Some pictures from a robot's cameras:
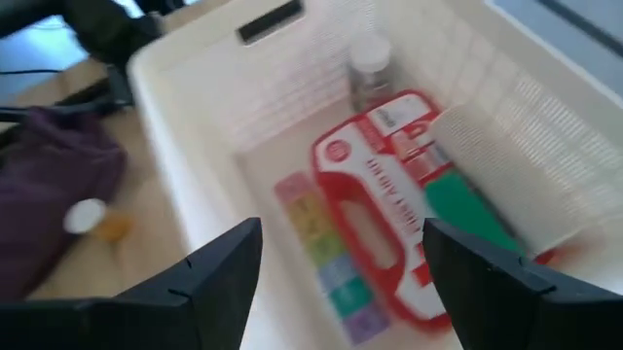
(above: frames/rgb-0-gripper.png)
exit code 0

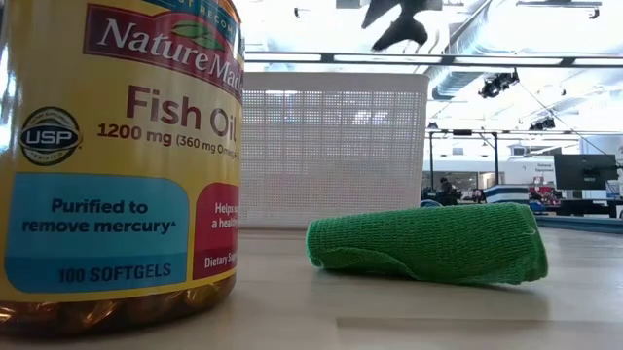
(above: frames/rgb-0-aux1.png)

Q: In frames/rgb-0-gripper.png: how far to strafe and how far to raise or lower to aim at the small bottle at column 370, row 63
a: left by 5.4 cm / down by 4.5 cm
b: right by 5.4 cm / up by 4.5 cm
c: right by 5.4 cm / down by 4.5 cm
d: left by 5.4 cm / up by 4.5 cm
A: b
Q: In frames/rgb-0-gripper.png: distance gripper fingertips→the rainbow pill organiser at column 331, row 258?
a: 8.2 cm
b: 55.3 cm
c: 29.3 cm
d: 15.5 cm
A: c
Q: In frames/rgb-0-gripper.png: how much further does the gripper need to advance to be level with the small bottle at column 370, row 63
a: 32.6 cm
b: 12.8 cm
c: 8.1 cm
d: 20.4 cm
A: a
